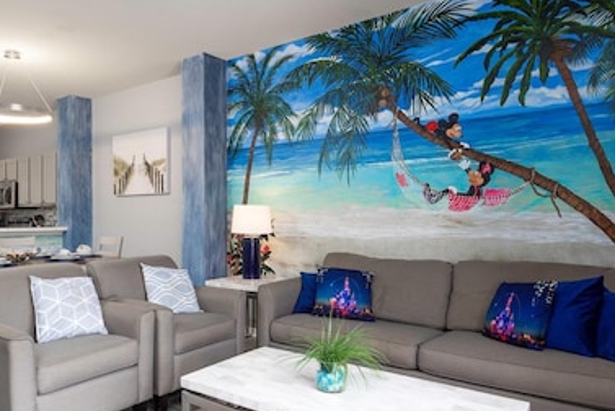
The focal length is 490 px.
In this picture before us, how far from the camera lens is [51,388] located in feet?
6.98

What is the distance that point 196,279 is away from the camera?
4451 mm

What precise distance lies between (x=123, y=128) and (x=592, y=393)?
16.8 ft

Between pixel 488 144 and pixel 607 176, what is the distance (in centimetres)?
69

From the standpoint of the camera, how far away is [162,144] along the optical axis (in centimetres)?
524

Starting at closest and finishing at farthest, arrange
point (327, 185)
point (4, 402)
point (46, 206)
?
point (4, 402), point (327, 185), point (46, 206)

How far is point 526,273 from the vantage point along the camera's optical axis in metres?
3.19

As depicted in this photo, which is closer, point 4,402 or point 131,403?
point 4,402

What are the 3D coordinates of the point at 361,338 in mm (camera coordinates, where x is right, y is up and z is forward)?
(303, -806, 3012)

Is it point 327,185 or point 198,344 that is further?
point 327,185

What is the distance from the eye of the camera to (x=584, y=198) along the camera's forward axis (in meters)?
3.32

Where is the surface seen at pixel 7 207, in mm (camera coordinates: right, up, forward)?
(-4915, -36, 7249)

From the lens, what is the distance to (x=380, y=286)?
354 cm

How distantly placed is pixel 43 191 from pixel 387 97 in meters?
5.41

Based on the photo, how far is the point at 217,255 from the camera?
460cm

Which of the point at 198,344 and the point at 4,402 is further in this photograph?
the point at 198,344

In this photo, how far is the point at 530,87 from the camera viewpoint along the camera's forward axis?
3476 mm

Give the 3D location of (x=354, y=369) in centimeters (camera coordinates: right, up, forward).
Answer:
(21, -80, 242)

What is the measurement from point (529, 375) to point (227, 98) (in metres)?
3.49

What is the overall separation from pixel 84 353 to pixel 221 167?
8.65 ft

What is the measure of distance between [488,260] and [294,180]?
167 cm

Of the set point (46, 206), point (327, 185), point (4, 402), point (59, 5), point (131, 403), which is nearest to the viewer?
point (4, 402)

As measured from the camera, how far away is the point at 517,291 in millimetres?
2962
